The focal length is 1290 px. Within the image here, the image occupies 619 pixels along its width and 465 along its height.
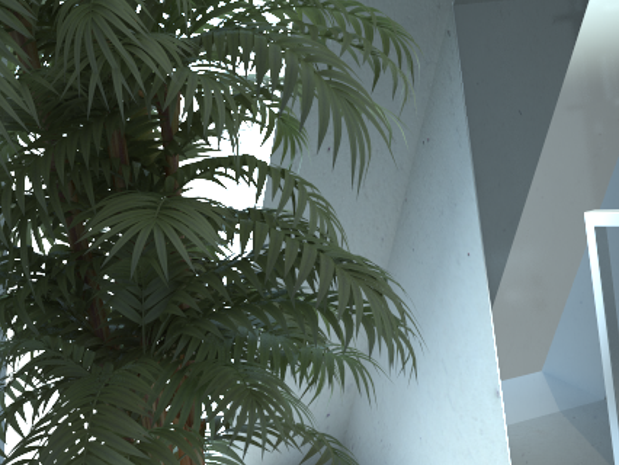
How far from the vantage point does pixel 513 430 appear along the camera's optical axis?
324 cm

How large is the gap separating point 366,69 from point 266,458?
1.39m

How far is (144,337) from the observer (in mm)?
1844

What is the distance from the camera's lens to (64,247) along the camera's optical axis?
2.06 meters

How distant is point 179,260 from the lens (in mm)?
1861

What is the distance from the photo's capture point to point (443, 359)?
3.49m

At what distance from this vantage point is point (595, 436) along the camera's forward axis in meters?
2.94

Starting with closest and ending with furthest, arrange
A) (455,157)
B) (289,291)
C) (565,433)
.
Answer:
1. (289,291)
2. (565,433)
3. (455,157)

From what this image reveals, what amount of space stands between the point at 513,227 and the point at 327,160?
0.53 m

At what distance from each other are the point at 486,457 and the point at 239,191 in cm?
96

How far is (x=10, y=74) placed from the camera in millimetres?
1553

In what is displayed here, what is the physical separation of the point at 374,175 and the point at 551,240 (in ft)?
2.06

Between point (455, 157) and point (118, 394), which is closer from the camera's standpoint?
point (118, 394)

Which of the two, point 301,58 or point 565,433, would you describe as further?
point 565,433

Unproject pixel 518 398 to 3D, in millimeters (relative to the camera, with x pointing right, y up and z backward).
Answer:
(517, -413, -3200)

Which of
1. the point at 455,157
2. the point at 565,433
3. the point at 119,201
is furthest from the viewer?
the point at 455,157

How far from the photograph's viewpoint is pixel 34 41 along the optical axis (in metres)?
1.91

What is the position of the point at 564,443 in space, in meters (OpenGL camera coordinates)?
(0.60, -0.50, -3.05)

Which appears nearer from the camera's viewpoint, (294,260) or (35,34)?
(294,260)

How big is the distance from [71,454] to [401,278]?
217 centimetres

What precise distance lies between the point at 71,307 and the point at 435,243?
1.68m

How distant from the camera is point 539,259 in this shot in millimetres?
3025

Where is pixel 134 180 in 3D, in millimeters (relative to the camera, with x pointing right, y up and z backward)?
(-258, 76, -1899)
